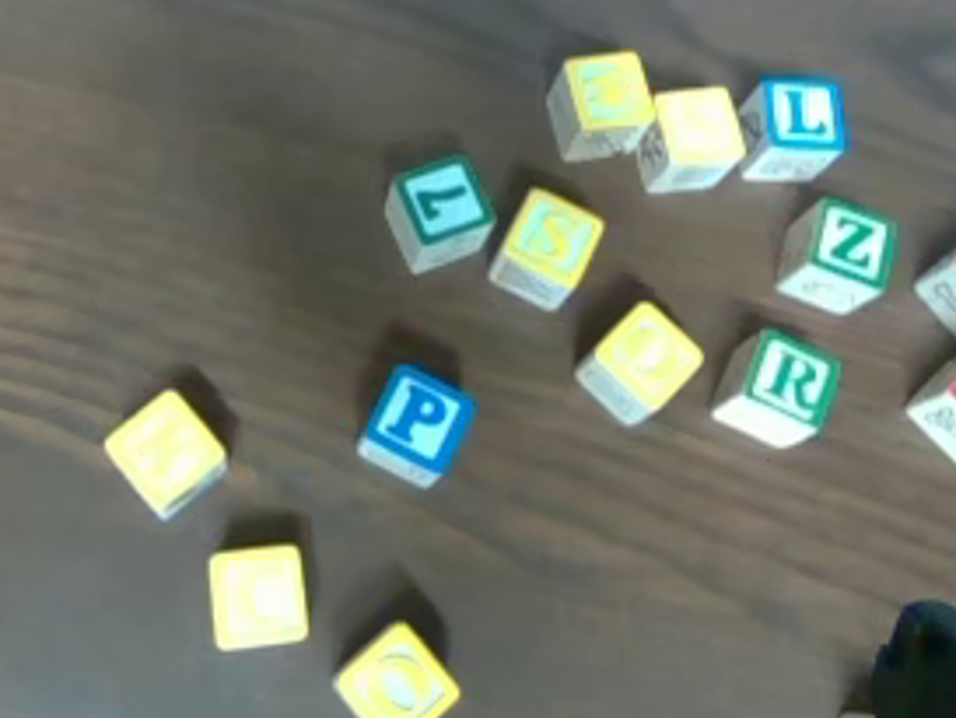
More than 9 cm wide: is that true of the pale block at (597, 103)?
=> Nope
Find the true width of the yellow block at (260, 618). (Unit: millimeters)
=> 28 mm
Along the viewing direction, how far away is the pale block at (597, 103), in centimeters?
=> 43.7 cm
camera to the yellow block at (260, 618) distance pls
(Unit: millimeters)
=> 369 mm
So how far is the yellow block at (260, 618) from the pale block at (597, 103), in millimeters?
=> 227 mm
